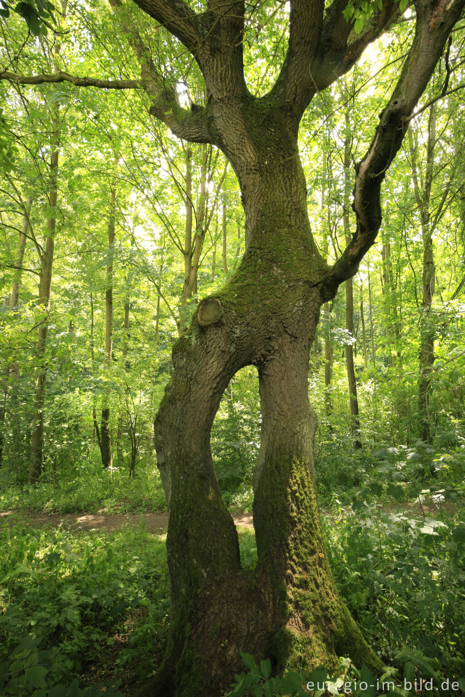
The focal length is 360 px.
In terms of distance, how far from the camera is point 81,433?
10.7 metres

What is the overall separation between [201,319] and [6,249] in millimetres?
10911

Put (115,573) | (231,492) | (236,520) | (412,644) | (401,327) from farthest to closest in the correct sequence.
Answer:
(401,327), (231,492), (236,520), (115,573), (412,644)

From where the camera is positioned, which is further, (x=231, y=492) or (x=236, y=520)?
(x=231, y=492)

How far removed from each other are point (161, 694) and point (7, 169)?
4398 millimetres

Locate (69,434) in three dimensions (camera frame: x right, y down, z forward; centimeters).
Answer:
(-471, 248, 1029)

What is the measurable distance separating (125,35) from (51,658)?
6.19 meters

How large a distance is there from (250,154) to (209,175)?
5.49 m

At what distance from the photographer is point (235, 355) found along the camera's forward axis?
2.72 meters

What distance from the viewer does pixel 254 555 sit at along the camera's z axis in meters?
3.50

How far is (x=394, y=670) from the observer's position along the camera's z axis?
1986mm

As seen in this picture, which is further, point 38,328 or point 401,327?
point 401,327

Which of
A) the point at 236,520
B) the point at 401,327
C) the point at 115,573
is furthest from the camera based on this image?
the point at 401,327

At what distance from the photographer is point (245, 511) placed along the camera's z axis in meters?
6.98

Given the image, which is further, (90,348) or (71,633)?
(90,348)

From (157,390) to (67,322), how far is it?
309cm

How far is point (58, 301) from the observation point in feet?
46.6

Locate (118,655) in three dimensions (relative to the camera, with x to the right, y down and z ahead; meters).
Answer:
(-0.83, 2.24, 2.60)

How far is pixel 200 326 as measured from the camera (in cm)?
270

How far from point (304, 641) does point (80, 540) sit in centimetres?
395

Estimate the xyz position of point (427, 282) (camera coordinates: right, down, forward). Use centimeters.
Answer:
(465, -156, 848)

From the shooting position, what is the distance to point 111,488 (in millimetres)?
8828

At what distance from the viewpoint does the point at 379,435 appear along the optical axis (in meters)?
6.79
